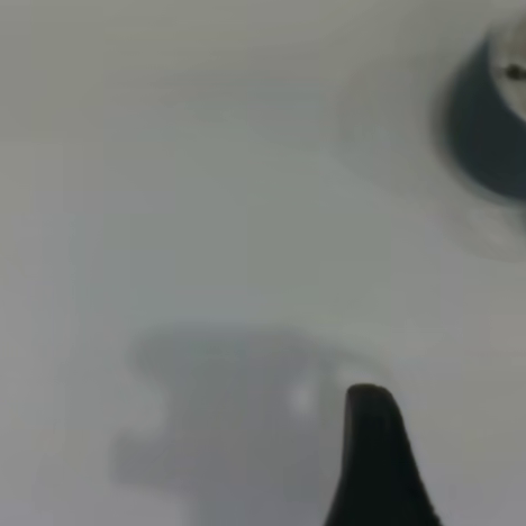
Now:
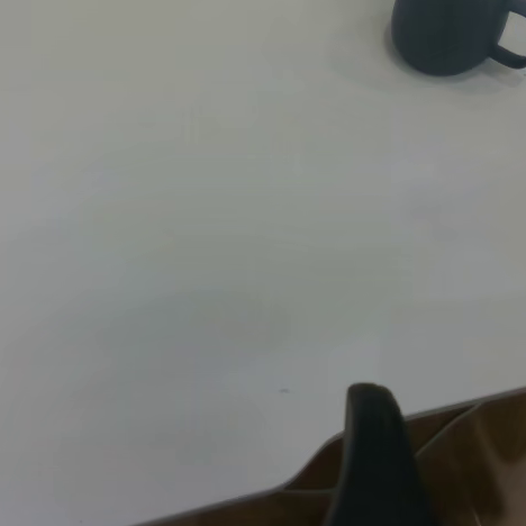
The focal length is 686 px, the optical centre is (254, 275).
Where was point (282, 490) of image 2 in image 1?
out of view
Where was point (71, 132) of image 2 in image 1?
[251, 130]
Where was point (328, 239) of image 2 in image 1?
out of view
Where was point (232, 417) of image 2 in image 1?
out of view
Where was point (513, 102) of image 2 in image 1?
out of view
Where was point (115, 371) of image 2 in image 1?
[240, 500]
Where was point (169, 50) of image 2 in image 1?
[414, 24]
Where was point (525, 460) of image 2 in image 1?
out of view
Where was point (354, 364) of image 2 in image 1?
out of view
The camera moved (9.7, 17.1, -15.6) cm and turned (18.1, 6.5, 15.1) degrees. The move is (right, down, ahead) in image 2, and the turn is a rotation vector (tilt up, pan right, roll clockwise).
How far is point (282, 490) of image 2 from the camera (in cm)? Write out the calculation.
In image 1: out of view, so can't triangulate
Estimated depth ≈ 44.6 cm
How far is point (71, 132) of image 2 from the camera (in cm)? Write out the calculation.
In image 1: (251, 130)
Lens distortion: small
Without the rotation = (251, 130) rotated by (-18.1, -6.5, -15.1) degrees = (165, 363)
Shift in y = 363 − 132 = 231 px
Pixels from centre = 363 − 275 = 88 px
Depth = (focal length × move down − pixels from centre × move ahead) / shift = (686 × 17.1 − 88 × (-15.6)) / 231 = (11730.6 − (-1372.8)) / 231 = 13103.4 / 231 = 56.7 cm
